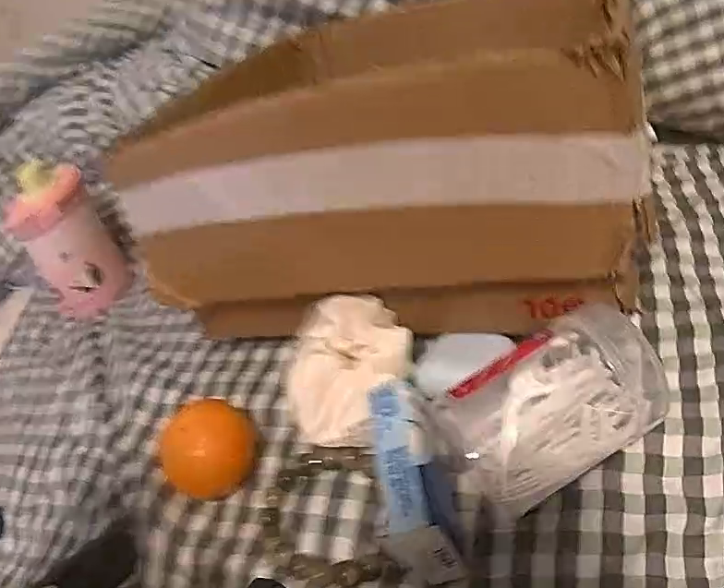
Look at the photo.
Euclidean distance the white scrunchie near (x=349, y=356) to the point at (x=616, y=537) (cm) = 15.5
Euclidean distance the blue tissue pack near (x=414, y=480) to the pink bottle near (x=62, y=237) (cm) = 42.9
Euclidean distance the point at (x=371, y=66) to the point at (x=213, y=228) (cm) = 21.8
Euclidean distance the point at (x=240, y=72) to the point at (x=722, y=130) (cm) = 35.9
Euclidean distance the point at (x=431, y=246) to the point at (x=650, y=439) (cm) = 13.3
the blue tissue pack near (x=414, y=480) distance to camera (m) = 0.196
